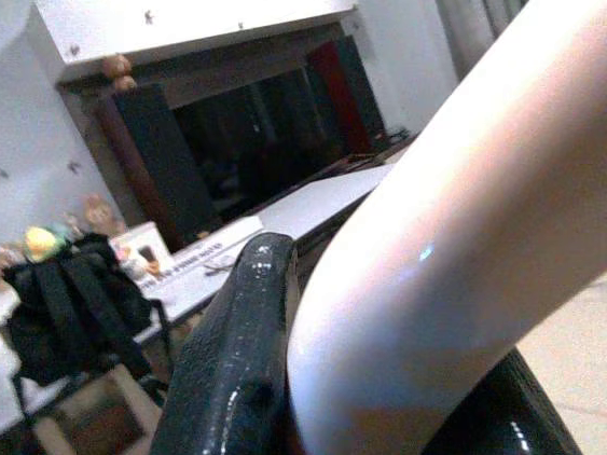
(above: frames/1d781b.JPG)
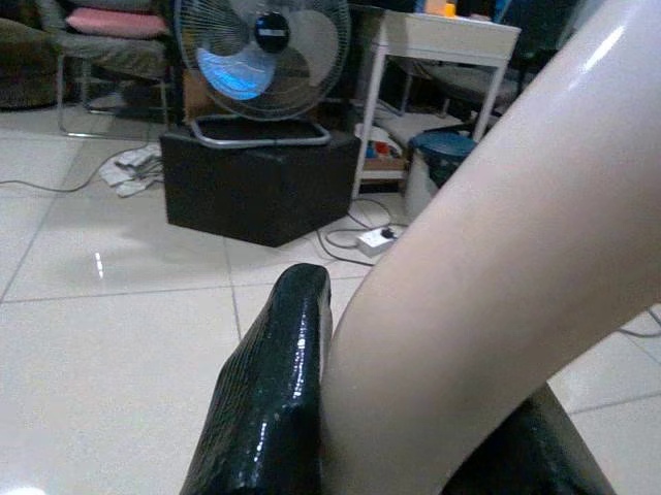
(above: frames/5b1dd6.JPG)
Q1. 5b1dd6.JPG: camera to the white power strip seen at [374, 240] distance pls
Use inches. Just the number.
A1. 49.1

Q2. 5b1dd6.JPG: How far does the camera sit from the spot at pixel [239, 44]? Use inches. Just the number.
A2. 39.1

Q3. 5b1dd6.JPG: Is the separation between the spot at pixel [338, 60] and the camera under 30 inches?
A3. No.

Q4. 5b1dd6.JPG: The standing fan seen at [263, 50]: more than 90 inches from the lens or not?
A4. No.

